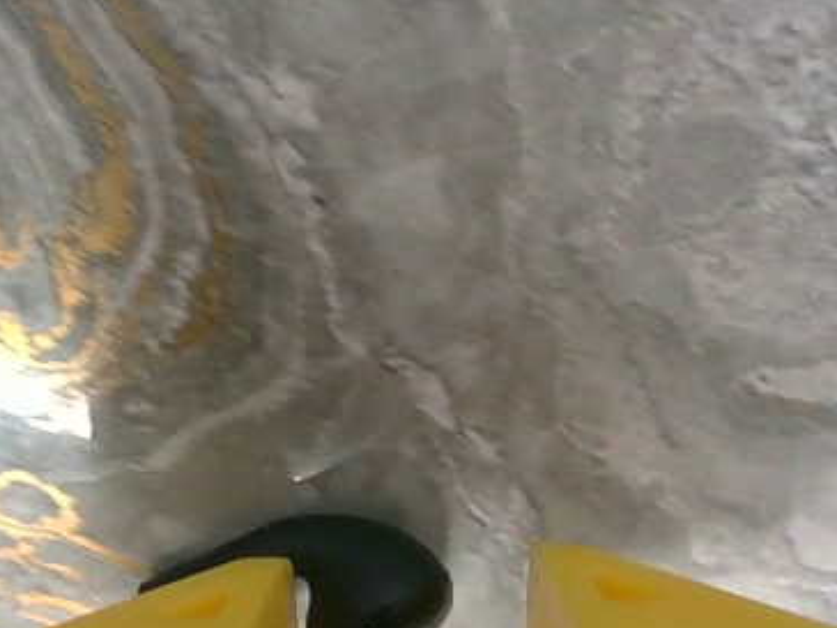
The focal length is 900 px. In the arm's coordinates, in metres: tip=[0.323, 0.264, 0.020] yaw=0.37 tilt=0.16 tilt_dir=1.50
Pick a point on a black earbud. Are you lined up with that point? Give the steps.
Black earbud: at (380, 585)
Spot straight below the gripper: (410, 588)
Offset right in the image ~ -0.004 m
Offset up in the image ~ 0.001 m
Image right, in the arm's axes = (cos(yaw), sin(yaw)) = (cos(0.37), sin(0.37)) = (0.932, 0.362)
Image up, in the arm's axes = (-sin(yaw), cos(yaw)) = (-0.362, 0.932)
Move = offset right * image right + offset up * image up = -0.004 * (0.932, 0.362) + 0.001 * (-0.362, 0.932) = (-0.004, -0.001) m
Target = tip + move = (0.323, 0.264) + (-0.004, -0.001) = (0.319, 0.263) m
Length of the move = sqrt((-0.004)**2 + (-0.001)**2) = 0.004 m
Lined up (within 0.02 m)? 0.004 < 0.02, so yes
